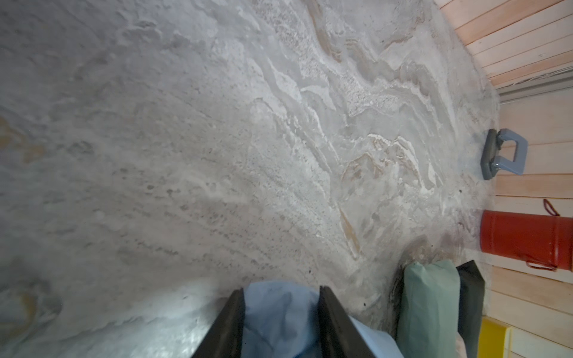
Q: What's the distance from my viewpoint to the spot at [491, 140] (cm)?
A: 43.3 centimeters
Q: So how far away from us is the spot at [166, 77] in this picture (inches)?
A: 3.8 inches
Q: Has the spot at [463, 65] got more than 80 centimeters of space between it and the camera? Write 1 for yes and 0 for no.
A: 0
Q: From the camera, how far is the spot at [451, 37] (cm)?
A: 30.6 centimeters
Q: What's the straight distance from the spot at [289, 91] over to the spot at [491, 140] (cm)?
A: 53.8 centimeters
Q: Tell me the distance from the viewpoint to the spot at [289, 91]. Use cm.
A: 13.8 centimeters
